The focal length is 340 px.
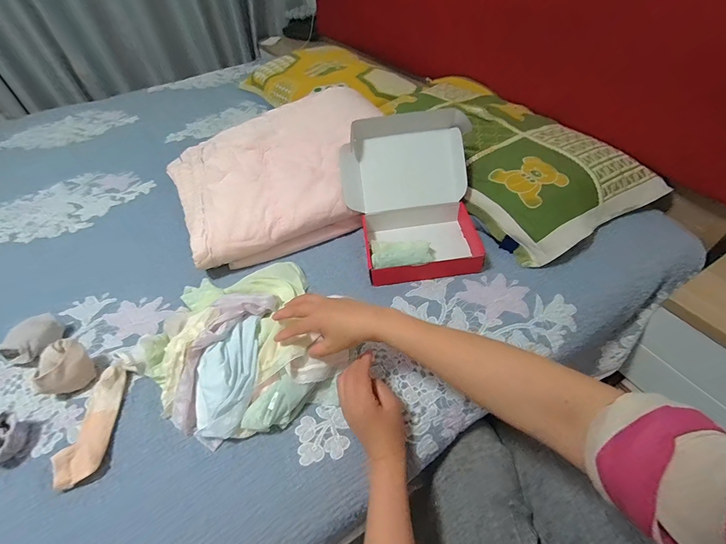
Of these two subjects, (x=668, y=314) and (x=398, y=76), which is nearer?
(x=668, y=314)

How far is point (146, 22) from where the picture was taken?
55.67 inches

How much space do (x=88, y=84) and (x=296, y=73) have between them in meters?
0.98

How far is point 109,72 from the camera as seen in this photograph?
56.91 inches

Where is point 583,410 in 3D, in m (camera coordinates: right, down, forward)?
(0.194, 0.122, 0.296)

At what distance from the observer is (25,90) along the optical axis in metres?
1.28

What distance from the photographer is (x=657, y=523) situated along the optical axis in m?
0.23

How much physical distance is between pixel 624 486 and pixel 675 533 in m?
0.03

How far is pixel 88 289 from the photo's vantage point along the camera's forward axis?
25.01 inches

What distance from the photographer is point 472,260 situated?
596 mm

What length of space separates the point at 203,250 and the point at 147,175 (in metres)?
0.45

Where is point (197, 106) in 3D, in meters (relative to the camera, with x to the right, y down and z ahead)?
(-0.575, -0.575, 1.170)

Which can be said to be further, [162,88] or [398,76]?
[162,88]

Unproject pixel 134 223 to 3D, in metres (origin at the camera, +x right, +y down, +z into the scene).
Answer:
(-0.511, -0.108, 0.754)

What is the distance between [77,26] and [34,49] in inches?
6.89

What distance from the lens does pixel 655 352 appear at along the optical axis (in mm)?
648

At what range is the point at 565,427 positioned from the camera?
0.30 m

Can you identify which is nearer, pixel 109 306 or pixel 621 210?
pixel 109 306

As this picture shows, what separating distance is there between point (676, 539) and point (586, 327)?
1.217 ft

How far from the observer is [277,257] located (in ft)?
2.17

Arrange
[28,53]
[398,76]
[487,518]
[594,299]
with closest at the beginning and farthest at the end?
[487,518] → [594,299] → [398,76] → [28,53]

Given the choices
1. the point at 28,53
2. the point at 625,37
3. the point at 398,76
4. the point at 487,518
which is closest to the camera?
the point at 487,518

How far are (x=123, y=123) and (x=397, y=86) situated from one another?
2.899 ft
